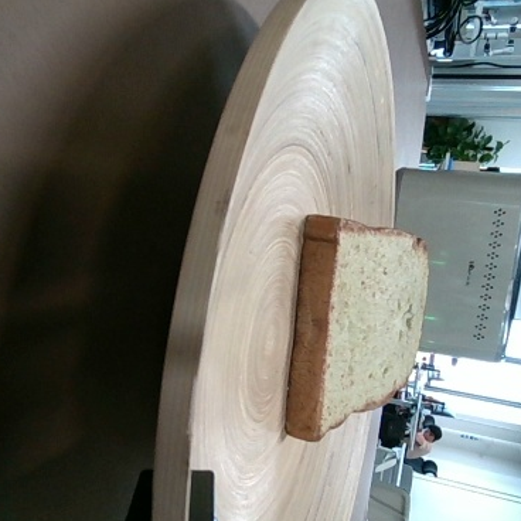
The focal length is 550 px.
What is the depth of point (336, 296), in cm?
26.7
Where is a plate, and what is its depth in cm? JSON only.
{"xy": [281, 163], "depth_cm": 21.7}
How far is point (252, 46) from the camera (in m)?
0.145
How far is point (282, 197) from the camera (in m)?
0.228
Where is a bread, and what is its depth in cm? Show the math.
Position in the image: (356, 323)
Edges: (349, 417), (368, 226)
Span in pixels = √((368 - 349)² + (417 - 226)²) = 192 px
True span ≈ 10.2 cm
Depth = focal length · true span / span in pixels = 550 · 10.2 / 192 = 29.2 cm
